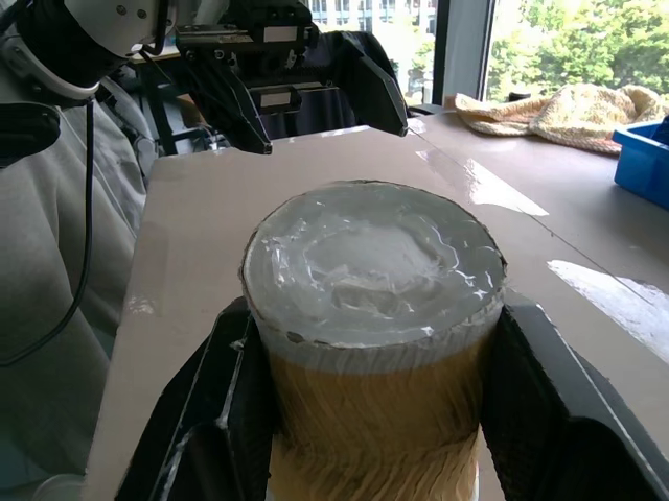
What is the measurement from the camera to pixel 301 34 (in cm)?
21.5

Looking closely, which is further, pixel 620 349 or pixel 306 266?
pixel 620 349

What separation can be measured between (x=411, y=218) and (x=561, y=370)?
41mm

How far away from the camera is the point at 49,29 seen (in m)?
0.25

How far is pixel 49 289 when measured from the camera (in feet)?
2.22

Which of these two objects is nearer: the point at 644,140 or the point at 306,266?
the point at 306,266

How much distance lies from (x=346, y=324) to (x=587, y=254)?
37.0 cm

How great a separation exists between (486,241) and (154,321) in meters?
0.30

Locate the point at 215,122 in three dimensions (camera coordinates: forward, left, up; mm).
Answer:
(198, 54, 61)

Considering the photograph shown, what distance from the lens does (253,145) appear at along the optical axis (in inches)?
7.39

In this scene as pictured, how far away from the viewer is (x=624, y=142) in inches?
16.89

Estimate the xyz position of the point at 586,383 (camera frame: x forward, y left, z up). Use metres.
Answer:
(0.060, -0.038, -0.020)

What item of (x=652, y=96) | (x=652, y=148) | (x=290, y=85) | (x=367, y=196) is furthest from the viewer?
(x=652, y=96)

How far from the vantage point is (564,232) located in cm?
39.1

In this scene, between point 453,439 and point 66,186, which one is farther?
point 66,186

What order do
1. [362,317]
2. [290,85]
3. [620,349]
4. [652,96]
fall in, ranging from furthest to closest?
[652,96]
[620,349]
[290,85]
[362,317]

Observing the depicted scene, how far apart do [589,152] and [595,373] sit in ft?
1.95

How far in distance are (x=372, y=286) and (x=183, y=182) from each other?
52.0 cm

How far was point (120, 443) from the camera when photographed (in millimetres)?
240

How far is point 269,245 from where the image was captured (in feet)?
0.26

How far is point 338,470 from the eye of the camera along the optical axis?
0.07 metres

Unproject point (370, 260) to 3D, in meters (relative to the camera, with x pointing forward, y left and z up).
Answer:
(0.079, -0.008, -0.002)

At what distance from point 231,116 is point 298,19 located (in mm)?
69
